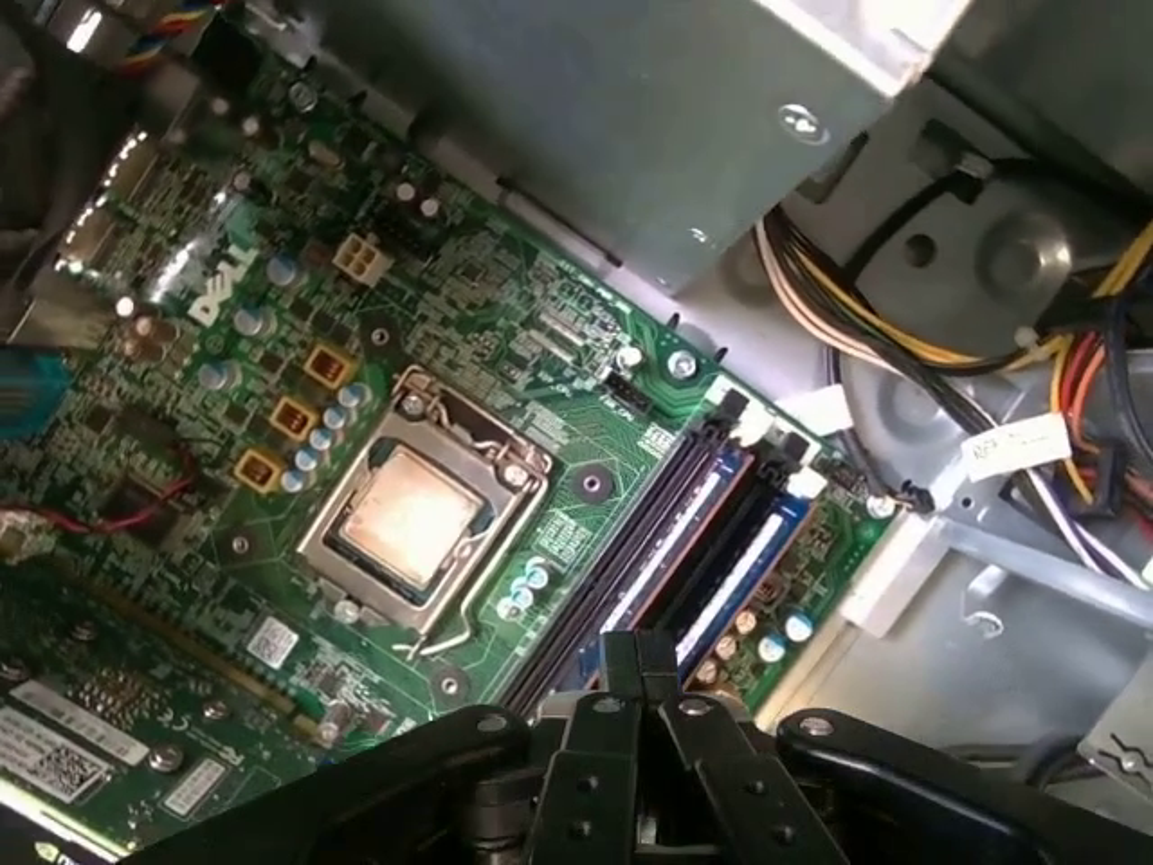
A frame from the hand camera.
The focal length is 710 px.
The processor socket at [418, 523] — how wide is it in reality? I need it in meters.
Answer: Roughly 0.051 meters.
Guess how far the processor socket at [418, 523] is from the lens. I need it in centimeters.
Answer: About 20.6 centimeters from the camera.
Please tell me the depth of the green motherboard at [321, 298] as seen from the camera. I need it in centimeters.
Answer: About 20.6 centimeters from the camera.
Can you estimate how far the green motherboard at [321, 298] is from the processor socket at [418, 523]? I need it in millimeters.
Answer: Roughly 71 millimeters.
